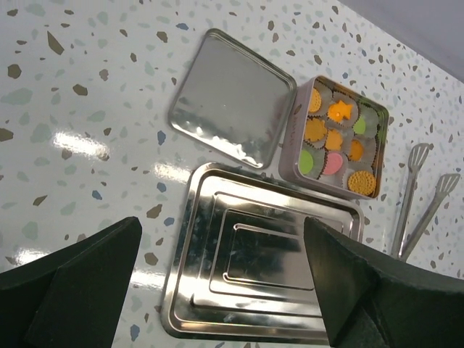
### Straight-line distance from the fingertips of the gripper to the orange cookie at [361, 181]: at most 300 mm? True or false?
false

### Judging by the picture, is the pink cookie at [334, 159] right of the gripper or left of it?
right

